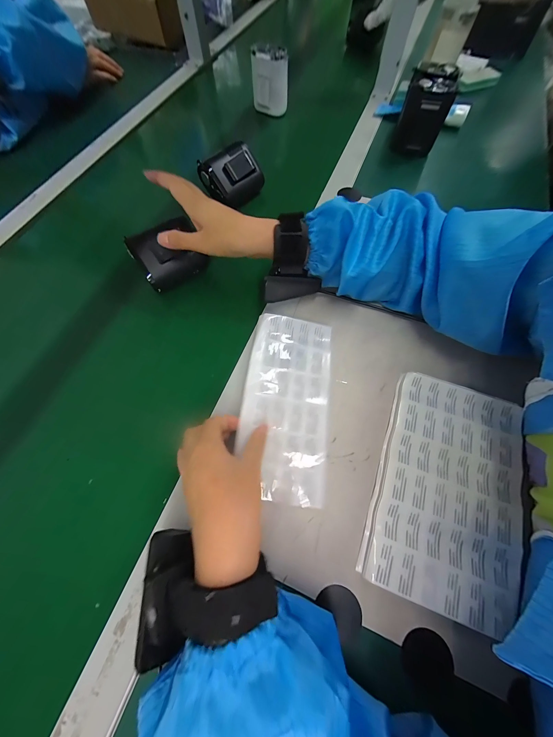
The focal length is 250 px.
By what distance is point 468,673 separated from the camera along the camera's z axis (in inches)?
7.49

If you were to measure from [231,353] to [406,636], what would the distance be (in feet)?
1.585

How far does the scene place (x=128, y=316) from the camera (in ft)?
1.695

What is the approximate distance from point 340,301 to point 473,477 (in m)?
0.232

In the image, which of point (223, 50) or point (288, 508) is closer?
point (288, 508)

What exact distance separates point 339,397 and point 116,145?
0.927 m

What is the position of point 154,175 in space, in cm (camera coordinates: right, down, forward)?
(-12.9, -20.4, 26.5)

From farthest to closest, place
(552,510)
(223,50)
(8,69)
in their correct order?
1. (223,50)
2. (8,69)
3. (552,510)

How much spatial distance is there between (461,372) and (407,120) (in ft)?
1.379

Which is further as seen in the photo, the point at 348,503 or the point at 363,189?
the point at 363,189

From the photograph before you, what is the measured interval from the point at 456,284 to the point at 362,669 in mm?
324

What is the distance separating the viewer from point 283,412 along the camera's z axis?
257 mm

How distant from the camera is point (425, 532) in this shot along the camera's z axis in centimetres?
21.6

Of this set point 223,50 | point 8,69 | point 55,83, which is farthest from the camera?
point 223,50

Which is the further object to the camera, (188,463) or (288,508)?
(288,508)

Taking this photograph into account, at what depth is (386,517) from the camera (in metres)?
0.220

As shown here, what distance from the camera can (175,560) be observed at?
6.86 inches

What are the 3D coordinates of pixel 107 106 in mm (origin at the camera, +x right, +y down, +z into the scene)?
(-430, -668, 637)

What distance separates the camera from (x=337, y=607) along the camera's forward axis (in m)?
0.205

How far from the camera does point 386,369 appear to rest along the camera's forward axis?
0.286 meters

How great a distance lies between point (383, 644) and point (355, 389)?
209 mm

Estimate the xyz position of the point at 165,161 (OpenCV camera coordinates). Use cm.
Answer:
(-34.6, -64.3, 77.7)

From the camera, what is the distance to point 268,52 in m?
0.448
